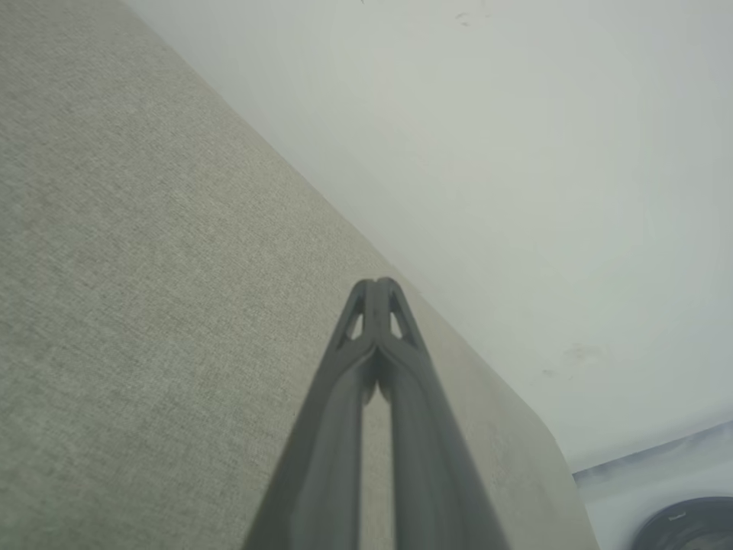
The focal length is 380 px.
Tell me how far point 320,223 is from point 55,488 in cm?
27.3

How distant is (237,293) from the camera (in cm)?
24.0

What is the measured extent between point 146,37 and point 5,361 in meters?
0.309

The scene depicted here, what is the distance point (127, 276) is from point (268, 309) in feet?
0.274

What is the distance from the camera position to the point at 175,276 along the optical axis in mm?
213

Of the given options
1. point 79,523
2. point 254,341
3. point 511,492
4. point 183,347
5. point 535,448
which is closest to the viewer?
point 79,523

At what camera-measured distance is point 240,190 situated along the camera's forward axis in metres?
0.300

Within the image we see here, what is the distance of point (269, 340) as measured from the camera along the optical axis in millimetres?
240

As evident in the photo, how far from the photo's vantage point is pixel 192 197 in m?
0.255

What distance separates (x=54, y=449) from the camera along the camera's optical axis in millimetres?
141

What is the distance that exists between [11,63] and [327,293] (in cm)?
23.8

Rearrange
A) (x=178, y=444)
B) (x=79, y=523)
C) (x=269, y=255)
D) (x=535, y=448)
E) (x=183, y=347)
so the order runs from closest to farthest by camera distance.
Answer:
(x=79, y=523)
(x=178, y=444)
(x=183, y=347)
(x=269, y=255)
(x=535, y=448)

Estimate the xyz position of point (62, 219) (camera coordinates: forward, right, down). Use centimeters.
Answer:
(18.3, -14.5, -2.7)

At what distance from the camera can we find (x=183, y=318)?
0.669ft

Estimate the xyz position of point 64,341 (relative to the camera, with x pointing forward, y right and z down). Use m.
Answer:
(0.160, -0.125, 0.028)

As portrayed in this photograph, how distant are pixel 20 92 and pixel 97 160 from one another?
0.164 feet

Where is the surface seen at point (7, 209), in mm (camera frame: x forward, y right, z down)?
(167, -158, -29)

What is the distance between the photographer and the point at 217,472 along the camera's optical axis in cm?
17.9

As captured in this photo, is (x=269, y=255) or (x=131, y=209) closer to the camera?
(x=131, y=209)

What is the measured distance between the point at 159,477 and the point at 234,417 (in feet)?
0.142

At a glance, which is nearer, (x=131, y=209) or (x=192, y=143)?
(x=131, y=209)

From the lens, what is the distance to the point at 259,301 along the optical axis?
250 millimetres

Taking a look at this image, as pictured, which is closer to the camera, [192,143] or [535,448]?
[192,143]
